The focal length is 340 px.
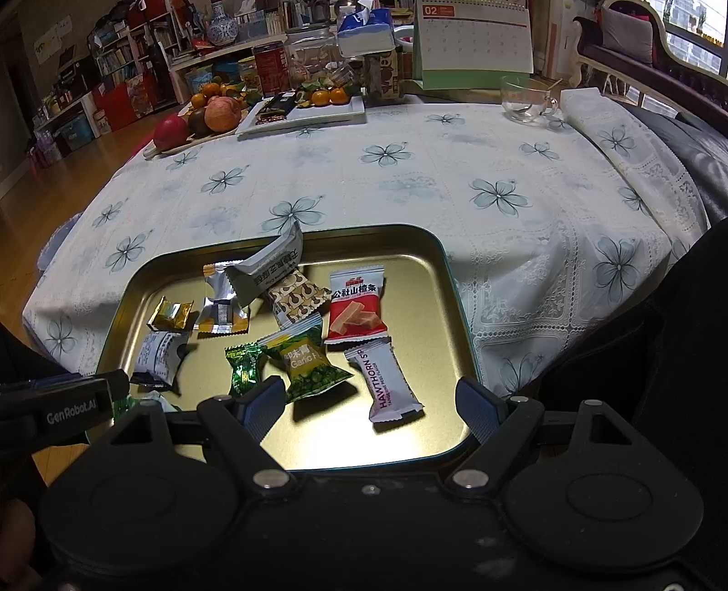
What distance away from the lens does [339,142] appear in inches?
20.24

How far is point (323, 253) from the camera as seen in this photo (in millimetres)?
321

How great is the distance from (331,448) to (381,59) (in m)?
0.651

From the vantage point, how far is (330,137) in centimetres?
53.2

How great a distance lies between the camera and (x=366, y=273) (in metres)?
0.301

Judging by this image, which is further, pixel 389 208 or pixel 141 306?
pixel 389 208

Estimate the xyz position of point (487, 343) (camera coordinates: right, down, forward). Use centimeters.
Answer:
(10.8, 4.2, 28.3)

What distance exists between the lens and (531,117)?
541 mm

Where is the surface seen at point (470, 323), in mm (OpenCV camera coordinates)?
(95, 25, 293)

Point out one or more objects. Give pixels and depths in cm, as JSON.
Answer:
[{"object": "hawthorn bar", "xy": [387, 387], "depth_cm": 22.1}]

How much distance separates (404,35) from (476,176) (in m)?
0.481

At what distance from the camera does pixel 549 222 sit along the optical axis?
335mm

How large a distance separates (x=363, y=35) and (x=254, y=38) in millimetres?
2319

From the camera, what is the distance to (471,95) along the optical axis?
1.971ft

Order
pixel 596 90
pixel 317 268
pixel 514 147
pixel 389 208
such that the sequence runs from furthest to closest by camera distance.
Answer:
pixel 596 90
pixel 514 147
pixel 389 208
pixel 317 268

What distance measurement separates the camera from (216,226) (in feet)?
1.298

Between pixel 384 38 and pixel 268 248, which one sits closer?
pixel 268 248

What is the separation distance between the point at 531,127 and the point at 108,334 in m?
0.710
